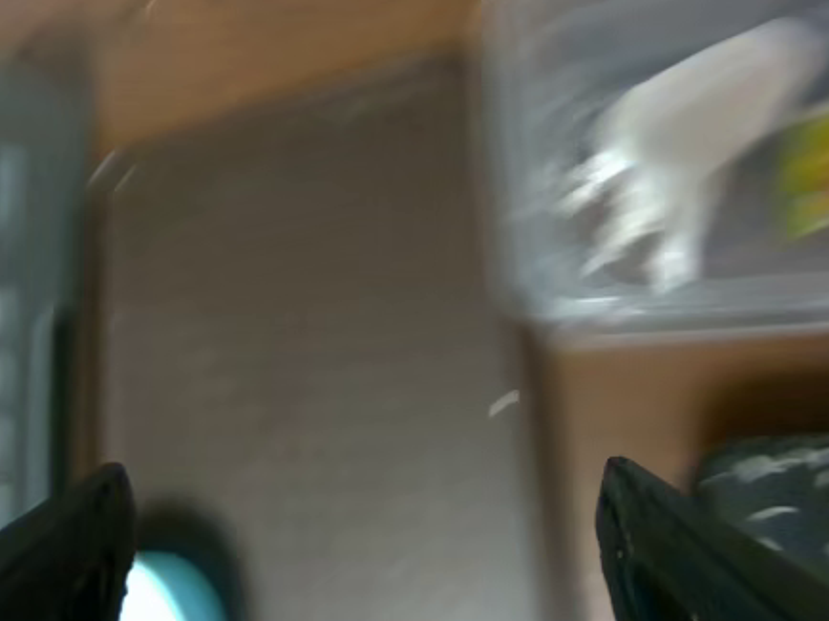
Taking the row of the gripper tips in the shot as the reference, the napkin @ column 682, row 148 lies above it.
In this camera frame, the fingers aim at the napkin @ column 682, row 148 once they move up.
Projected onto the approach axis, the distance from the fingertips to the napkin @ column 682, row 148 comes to 20 cm.
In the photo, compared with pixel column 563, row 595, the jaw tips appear higher.
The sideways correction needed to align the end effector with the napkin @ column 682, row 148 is 14 cm right.
